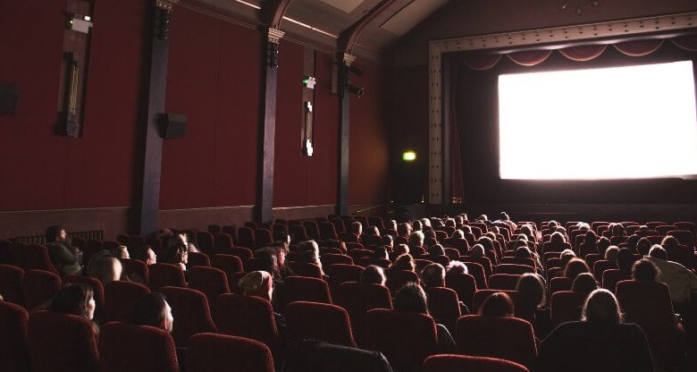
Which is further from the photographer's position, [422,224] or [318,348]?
[422,224]

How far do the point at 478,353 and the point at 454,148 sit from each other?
1373cm

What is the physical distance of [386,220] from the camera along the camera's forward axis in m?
15.4

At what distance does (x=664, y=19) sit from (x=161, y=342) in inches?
587

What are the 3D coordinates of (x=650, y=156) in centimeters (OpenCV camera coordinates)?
(828, -82, 1370)

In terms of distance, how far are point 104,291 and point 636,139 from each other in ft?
46.8

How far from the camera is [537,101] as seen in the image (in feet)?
49.4

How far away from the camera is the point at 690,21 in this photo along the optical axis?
12719 millimetres

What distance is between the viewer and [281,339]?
3.09 m

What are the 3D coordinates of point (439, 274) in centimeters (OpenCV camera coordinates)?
(75, 72, 412)

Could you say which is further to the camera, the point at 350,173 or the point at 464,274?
the point at 350,173

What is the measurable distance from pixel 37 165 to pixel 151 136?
6.48 feet

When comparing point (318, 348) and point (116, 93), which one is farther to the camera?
point (116, 93)

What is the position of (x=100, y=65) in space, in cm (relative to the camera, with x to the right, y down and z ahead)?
(-413, -200, 833)

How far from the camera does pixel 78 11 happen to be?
7992 millimetres

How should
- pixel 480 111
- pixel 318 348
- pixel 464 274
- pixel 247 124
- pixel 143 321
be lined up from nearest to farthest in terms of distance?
pixel 318 348 < pixel 143 321 < pixel 464 274 < pixel 247 124 < pixel 480 111

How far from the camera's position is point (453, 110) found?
16031mm

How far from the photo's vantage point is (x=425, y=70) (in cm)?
1589

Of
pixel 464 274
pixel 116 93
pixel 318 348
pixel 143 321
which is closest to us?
pixel 318 348

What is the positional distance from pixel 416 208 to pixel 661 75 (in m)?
7.63

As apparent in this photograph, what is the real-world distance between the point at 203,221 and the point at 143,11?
13.3 feet

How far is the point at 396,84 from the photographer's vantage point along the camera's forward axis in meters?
16.4

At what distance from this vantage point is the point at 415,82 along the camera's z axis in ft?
52.8
